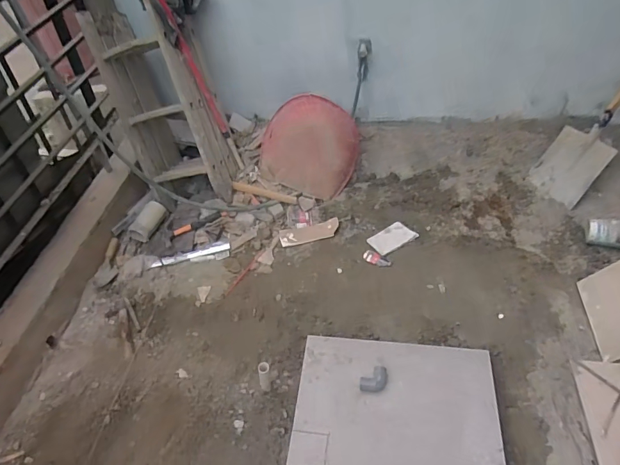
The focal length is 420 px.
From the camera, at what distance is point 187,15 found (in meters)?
1.649

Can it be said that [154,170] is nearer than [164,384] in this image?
No

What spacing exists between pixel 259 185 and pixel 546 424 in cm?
131.7

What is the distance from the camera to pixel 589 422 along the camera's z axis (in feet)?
3.599

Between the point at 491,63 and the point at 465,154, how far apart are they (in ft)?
1.256

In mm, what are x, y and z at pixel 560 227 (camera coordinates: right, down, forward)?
(962, -18, 1628)

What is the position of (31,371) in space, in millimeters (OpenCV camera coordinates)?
(-926, 461, 1409)

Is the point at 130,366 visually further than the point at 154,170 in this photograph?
No

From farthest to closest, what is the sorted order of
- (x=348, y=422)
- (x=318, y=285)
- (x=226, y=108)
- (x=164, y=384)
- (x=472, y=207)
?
(x=226, y=108) → (x=472, y=207) → (x=318, y=285) → (x=164, y=384) → (x=348, y=422)

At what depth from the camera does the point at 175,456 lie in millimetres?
1213

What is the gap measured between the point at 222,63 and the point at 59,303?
3.767 ft

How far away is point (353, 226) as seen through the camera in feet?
5.763

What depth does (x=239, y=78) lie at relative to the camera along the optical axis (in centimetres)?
185.7

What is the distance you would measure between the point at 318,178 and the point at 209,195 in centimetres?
55.9

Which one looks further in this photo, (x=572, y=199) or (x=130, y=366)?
(x=572, y=199)

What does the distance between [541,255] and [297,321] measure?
0.931 metres

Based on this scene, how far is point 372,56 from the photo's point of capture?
1.778m

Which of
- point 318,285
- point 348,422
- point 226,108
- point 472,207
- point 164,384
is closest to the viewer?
point 348,422

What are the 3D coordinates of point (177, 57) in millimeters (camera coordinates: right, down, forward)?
(-493, -649, 1570)

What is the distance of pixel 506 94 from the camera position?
5.740ft

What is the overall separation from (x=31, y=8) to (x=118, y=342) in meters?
1.540

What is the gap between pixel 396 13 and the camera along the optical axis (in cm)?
168.1

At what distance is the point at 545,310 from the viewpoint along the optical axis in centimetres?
143.5
